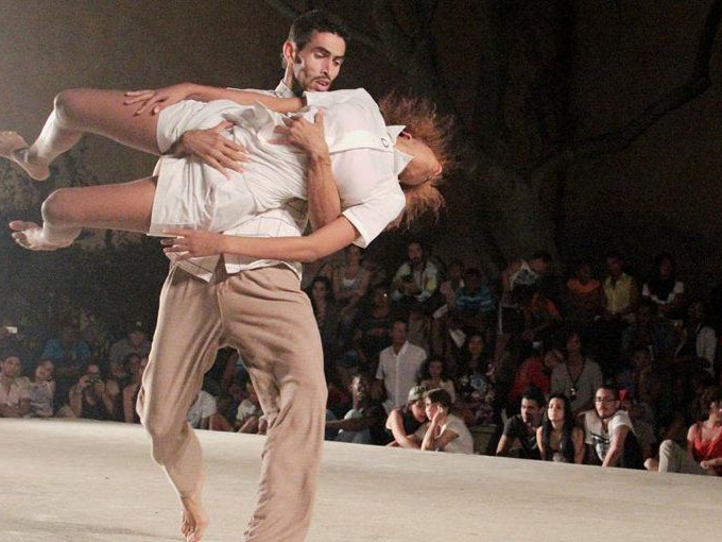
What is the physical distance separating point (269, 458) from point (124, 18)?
7.70m

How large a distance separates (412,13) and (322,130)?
6.26 metres

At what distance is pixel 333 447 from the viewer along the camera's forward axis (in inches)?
235

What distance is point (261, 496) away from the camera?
2.80 meters

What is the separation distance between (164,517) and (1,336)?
5.62 metres

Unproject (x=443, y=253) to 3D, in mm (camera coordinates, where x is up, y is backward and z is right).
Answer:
(117, -9577, 548)

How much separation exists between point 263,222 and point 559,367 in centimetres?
410

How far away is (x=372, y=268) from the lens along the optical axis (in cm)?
798

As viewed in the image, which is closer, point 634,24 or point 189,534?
point 189,534

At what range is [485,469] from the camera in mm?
5339

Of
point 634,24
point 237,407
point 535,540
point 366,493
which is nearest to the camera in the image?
point 535,540

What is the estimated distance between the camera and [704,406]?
19.9ft

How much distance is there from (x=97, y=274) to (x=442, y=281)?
2.91 meters

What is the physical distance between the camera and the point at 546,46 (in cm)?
940

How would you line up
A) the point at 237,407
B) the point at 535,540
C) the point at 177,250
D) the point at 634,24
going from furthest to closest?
1. the point at 634,24
2. the point at 237,407
3. the point at 535,540
4. the point at 177,250

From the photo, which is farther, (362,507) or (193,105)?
(362,507)

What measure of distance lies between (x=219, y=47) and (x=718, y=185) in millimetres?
3617

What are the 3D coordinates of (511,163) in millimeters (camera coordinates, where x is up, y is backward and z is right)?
(673, -8975, 938)

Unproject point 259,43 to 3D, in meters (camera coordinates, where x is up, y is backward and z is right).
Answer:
(1.60, -10.13, -0.71)

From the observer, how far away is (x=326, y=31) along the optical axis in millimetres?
2947

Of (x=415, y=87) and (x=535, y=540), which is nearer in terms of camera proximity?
(x=535, y=540)

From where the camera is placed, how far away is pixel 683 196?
8.95m

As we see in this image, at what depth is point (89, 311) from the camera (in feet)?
31.4
